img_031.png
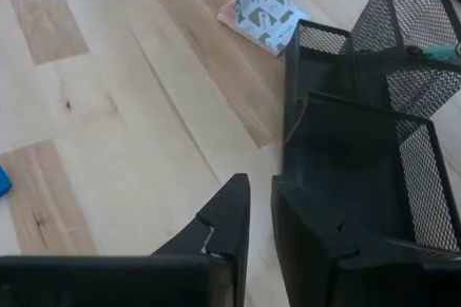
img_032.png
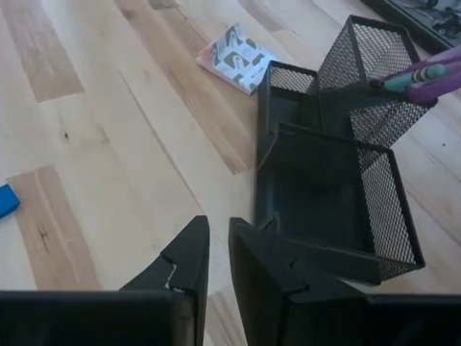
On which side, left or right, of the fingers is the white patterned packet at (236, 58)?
right

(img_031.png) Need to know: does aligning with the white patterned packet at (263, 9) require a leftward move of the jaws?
No.

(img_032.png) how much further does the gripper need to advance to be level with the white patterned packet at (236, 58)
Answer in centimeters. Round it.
29

